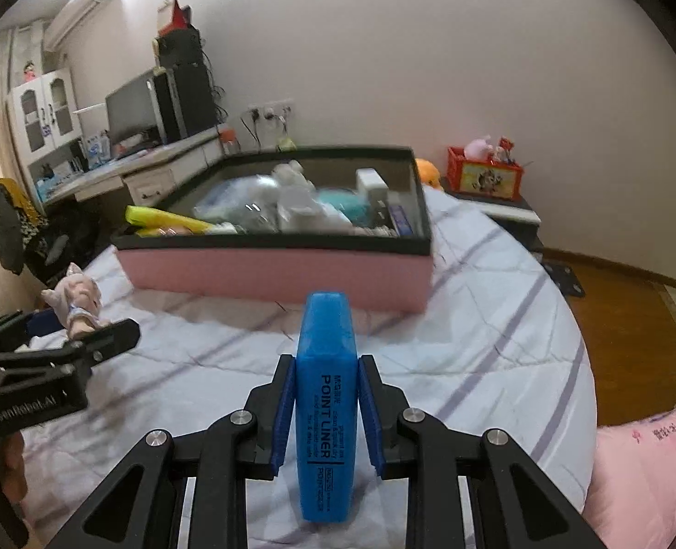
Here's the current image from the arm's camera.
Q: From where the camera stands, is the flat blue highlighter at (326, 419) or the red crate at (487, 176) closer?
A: The flat blue highlighter.
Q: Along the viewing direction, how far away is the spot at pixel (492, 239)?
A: 0.255 m.
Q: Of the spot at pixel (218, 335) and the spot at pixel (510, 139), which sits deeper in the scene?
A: The spot at pixel (510, 139).
